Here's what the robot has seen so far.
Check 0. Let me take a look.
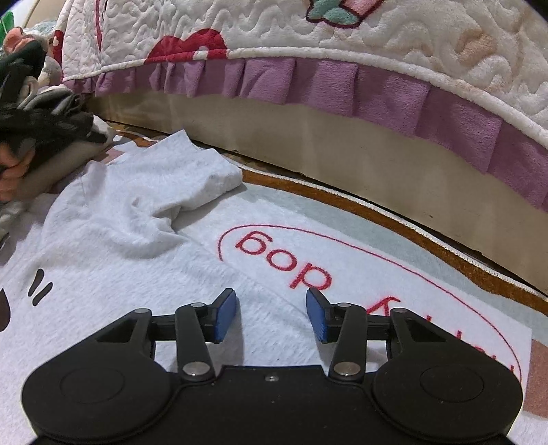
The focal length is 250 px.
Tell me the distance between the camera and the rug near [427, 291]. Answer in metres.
0.161 meters
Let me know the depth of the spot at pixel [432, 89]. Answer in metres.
0.132 meters
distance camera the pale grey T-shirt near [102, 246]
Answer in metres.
0.187 meters
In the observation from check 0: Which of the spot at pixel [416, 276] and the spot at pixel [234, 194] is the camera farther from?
the spot at pixel [234, 194]
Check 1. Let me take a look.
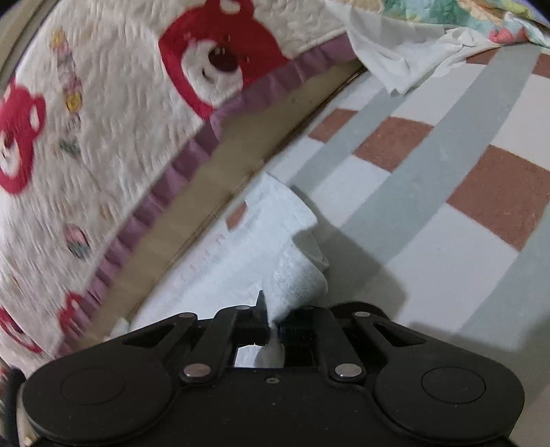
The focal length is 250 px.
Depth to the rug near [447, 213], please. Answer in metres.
0.145 meters
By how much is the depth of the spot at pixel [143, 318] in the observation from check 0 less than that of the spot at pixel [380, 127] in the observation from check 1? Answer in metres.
0.169 meters
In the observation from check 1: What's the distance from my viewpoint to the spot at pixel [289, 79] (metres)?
0.350 meters
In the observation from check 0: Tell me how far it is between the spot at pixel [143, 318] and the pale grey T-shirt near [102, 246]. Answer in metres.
0.146 meters
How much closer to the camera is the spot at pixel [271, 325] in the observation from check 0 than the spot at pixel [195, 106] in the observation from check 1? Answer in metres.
0.187 meters
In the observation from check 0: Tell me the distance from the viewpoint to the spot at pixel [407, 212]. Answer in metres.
0.212 meters
